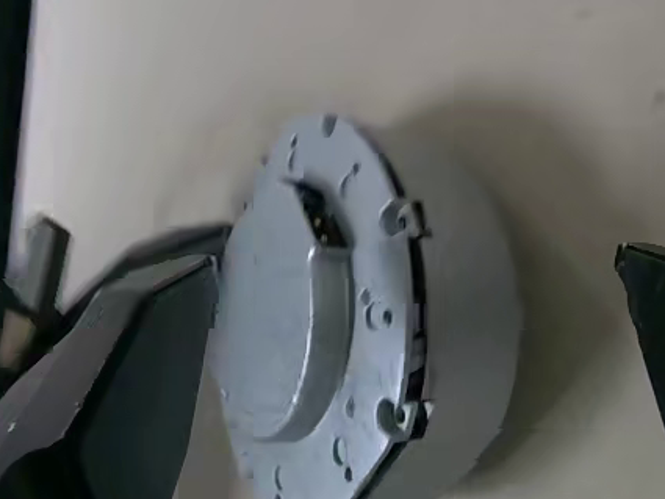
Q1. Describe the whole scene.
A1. A silver-grey cylindrical metal part with a flanged face, small holes and a raised cover sits on a plain, pale surface. Dark gripper fingers reach in from the left and right edges of the view. The part casts a soft shadow to its right.

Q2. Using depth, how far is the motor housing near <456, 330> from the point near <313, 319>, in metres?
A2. 0.030 meters

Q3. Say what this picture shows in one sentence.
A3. A round, silver-grey metal part that looks like a motor housing sits on a pale surface, with dark gripper fingers at either side.

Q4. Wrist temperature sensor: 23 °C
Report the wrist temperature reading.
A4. The wrist temperature reading is 23 °C.

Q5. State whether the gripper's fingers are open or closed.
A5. Open, spread apart

